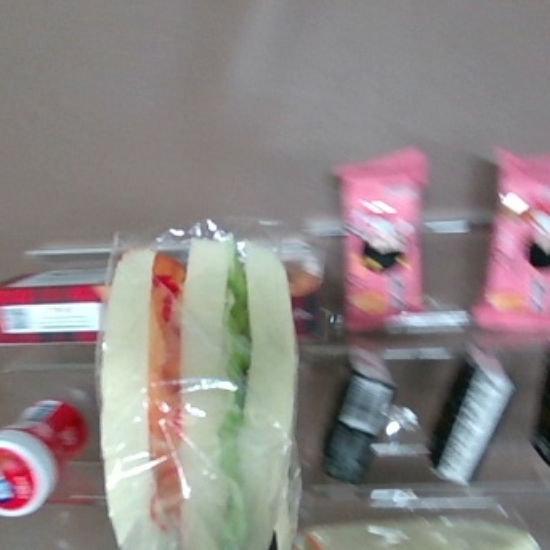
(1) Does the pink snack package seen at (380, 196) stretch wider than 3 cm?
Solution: Yes.
